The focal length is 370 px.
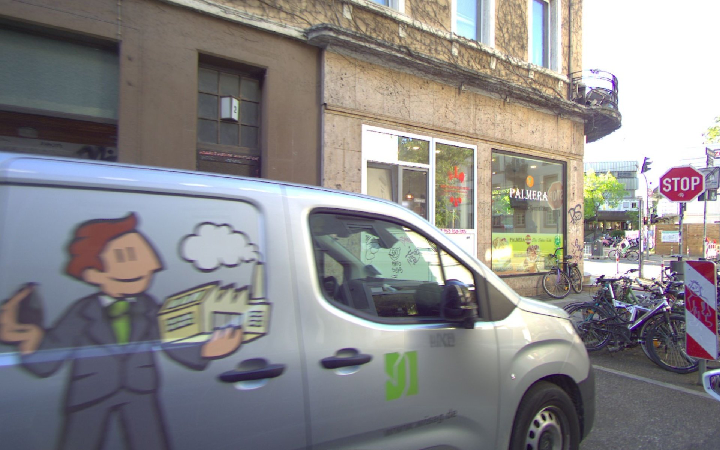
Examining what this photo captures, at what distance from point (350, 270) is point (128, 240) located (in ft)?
7.18

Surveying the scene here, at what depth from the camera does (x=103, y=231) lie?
3.91 feet

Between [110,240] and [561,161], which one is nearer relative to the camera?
[110,240]

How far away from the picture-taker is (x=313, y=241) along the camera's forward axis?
162 centimetres

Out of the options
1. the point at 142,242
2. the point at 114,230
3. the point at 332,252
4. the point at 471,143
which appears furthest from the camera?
the point at 471,143

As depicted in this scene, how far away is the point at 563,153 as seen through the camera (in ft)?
31.2

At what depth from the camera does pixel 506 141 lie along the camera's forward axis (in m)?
8.40

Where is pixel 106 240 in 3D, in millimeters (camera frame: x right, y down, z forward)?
(-863, 42, 1244)

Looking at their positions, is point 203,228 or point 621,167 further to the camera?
point 621,167

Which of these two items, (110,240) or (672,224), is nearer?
(110,240)

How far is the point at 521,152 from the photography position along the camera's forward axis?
874cm

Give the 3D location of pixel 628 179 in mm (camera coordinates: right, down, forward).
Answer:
(52732, -9303, 73287)

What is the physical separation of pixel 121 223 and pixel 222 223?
323 mm

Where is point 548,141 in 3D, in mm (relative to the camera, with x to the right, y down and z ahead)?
(4676, -2094, 9283)

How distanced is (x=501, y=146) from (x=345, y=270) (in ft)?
21.0

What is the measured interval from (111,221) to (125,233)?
0.18 ft

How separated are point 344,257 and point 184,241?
76.7 inches

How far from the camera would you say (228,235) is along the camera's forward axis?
1357 mm

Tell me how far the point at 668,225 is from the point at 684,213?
1896 millimetres

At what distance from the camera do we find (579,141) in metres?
10.1

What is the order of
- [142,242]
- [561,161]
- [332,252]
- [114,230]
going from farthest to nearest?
[561,161] → [332,252] → [142,242] → [114,230]

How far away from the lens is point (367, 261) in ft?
11.3

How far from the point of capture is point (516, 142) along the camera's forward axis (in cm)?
856
